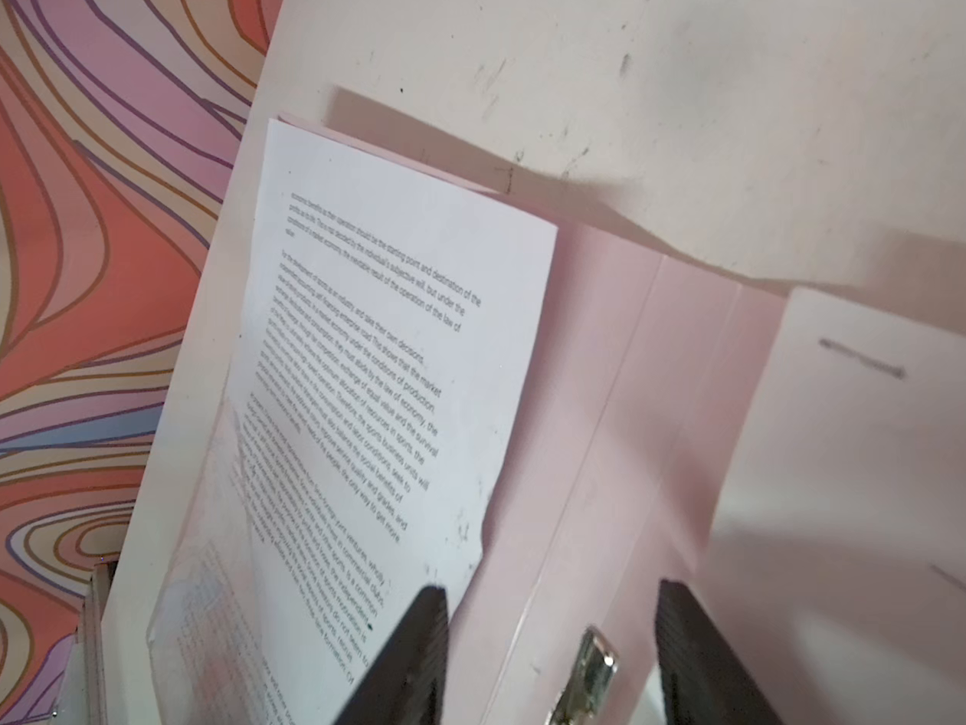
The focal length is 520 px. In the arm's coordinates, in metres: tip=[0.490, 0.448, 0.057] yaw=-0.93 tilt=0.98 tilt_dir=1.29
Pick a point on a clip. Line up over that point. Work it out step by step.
Clip: pixel (590, 664)
Spot straight below the gripper: (643, 581)
Offset right in the picture ≈ -0.017 m
Offset up in the picture ≈ -0.020 m
Picture right, in the arm's axes = (cos(yaw), sin(yaw)) = (cos(-0.93), sin(-0.93)) = (0.598, -0.802)
Picture up, in the arm's axes = (-sin(yaw), cos(yaw)) = (0.802, 0.598)
Move = offset right · picture right + offset up · picture up = -0.017 · (0.598, -0.802) + (-0.020) · (0.802, 0.598) = (-0.026, 0.002) m
Goal = tip + move = (0.490, 0.448) + (-0.026, 0.002) = (0.464, 0.450) m
Length of the move = √((-0.026)² + 0.002²) = 0.026 m
Already lined up (within 0.02 m)? 0.026 ≥ 0.02, so no
